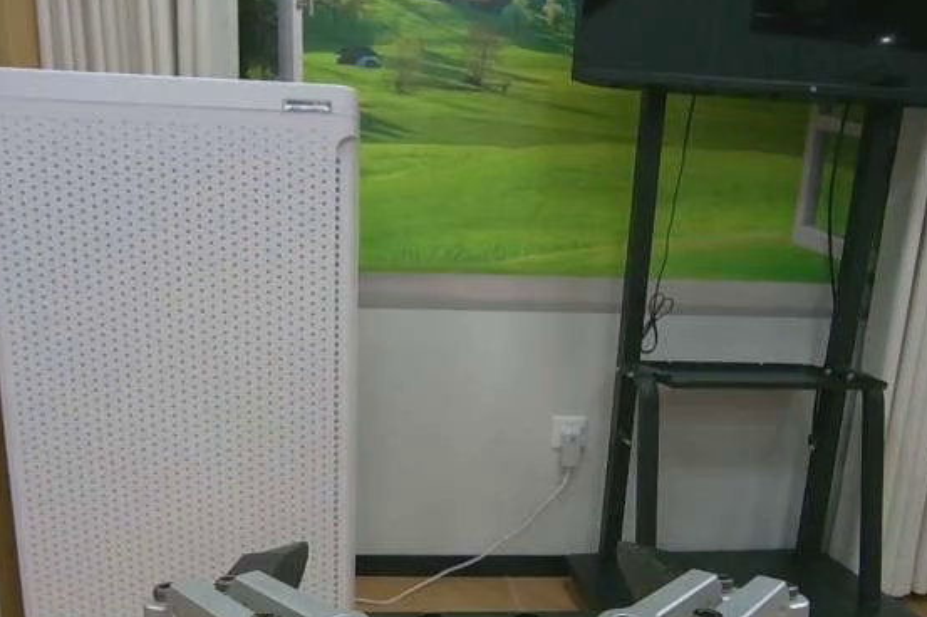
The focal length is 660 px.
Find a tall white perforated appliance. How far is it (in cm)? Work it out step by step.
Position in the image: (171, 217)
Edge pixels: (0, 378), (352, 378)
Size in pixels = 352 - 0 = 352 px
Physical size ≈ 55.1 cm
Distance from the camera = focal length * physical size / size in pixels = 660 * 55.1 / 352 = 103.3 cm
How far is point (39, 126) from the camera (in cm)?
94.5
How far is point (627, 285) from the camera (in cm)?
145.0
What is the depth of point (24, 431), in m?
1.045
